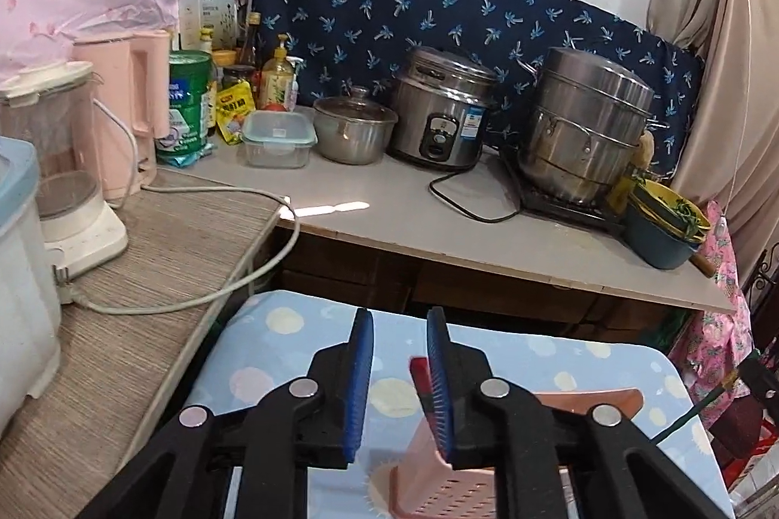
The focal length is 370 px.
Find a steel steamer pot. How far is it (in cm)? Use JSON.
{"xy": [592, 107], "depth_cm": 65.2}
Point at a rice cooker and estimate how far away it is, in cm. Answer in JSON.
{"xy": [443, 99], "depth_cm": 75.8}
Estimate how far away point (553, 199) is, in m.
0.765
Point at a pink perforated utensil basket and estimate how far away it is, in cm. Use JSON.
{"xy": [429, 493], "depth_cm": 20.3}
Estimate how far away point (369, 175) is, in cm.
75.8
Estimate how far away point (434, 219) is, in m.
0.654
